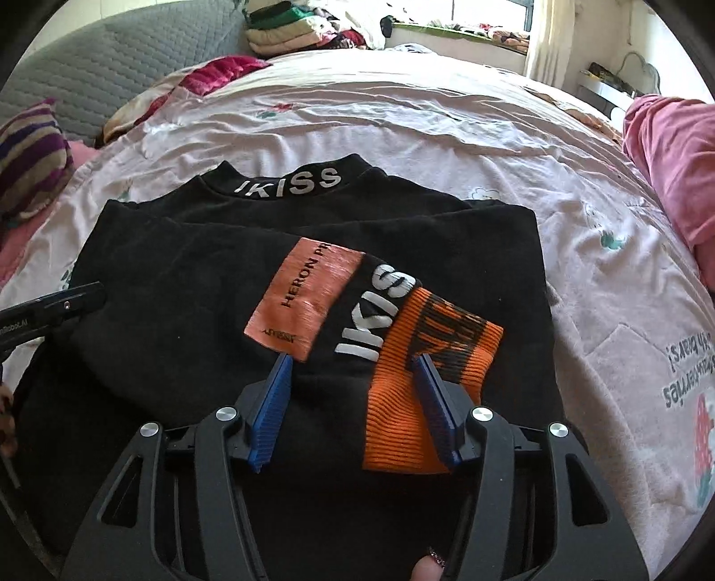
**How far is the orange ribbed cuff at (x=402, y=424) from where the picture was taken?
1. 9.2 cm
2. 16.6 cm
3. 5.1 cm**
1. 9.2 cm

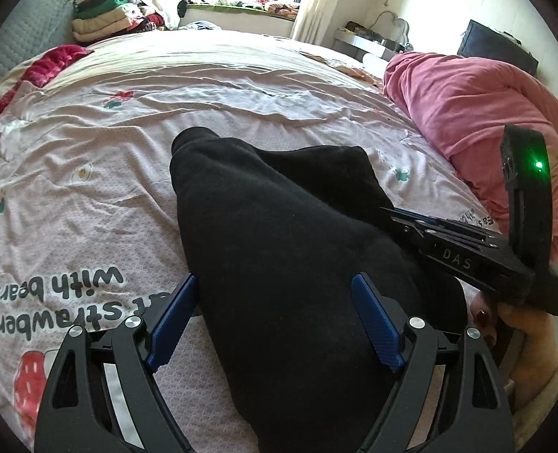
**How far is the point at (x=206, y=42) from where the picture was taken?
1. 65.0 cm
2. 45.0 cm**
1. 65.0 cm

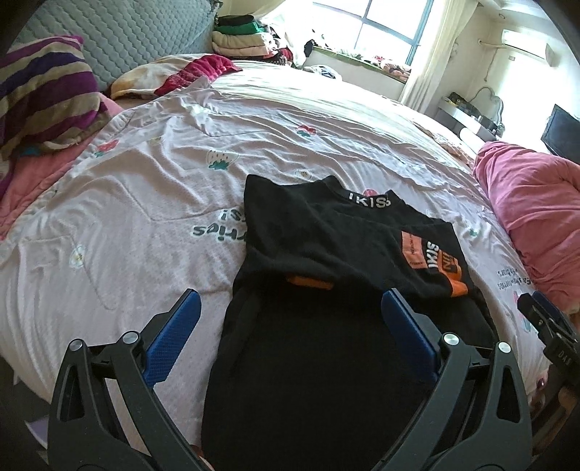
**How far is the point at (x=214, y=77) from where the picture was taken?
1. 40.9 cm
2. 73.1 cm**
2. 73.1 cm

